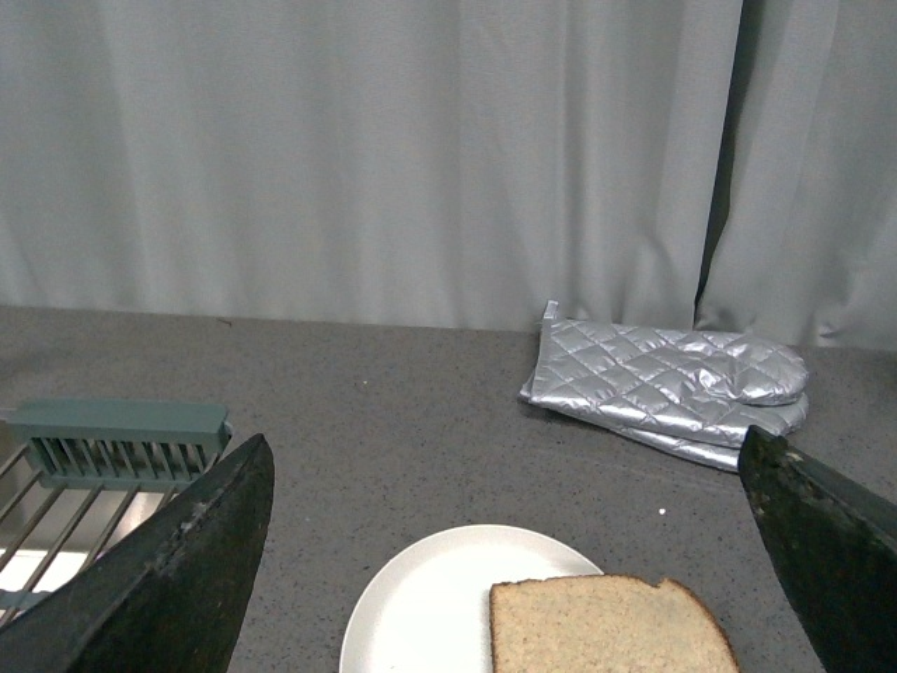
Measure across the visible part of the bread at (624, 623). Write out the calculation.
Real span ≈ 13.3 cm
Opposite edges: (491, 623), (715, 623)
Apparent span = 715 - 491 = 224 px
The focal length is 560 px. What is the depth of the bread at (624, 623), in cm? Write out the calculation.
Depth = focal length · real span / apparent span = 560 · 13.3 / 224 = 33.2 cm
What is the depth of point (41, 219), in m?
0.623
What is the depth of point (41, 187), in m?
0.602
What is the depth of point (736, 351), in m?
0.560
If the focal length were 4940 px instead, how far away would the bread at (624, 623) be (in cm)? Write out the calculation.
Depth = focal length · real span / apparent span = 4940 · 13.3 / 224 = 293.3 cm
